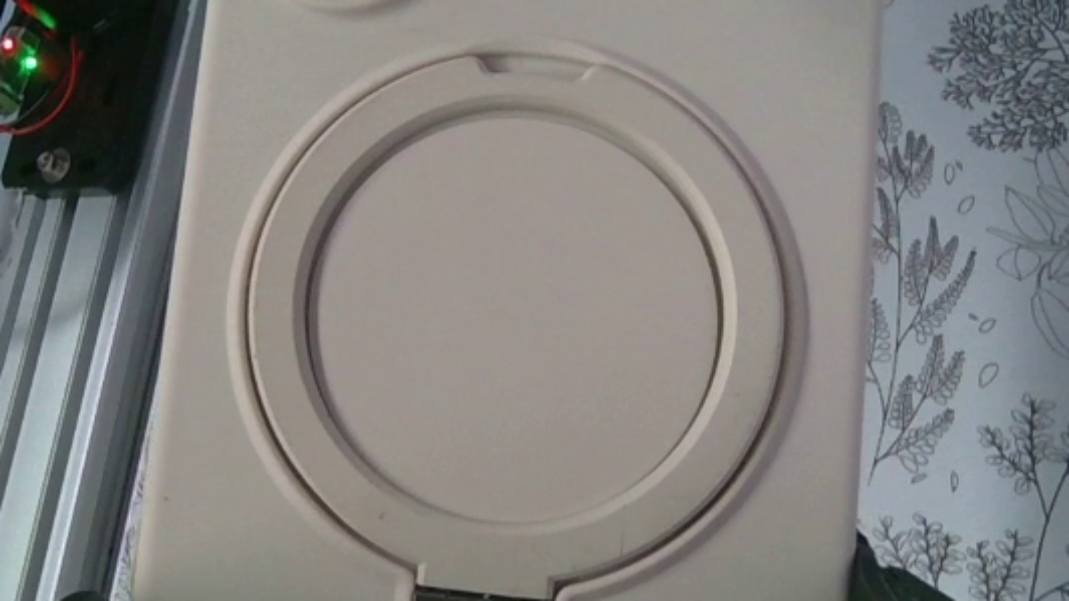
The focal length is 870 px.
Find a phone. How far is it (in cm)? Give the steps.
Position in the image: (497, 537)
Edge pixels: (171, 298), (865, 335)
Apparent size = √((865 - 171)² + (335 - 298)²) = 695 px
True size ≈ 7.2 cm
Depth = focal length · true size / apparent size = 870 · 7.2 / 695 = 9.0 cm
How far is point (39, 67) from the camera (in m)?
0.374
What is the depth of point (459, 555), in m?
0.086
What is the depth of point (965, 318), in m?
0.227
